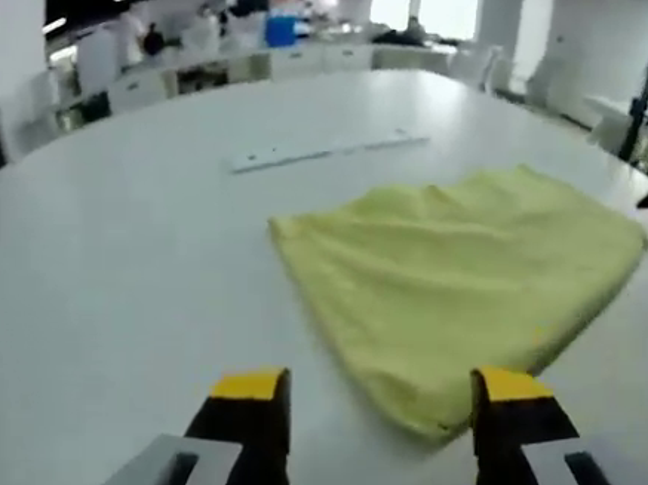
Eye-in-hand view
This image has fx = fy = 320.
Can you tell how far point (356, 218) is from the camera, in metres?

It's about 0.273 m away.

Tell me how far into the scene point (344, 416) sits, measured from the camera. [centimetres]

Around 14.7 cm.

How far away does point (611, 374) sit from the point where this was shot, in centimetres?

Estimated at 13.1 cm.

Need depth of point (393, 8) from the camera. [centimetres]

Looks like 478.4 cm.

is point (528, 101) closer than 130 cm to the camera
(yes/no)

No.

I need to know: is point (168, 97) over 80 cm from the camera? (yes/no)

Yes.

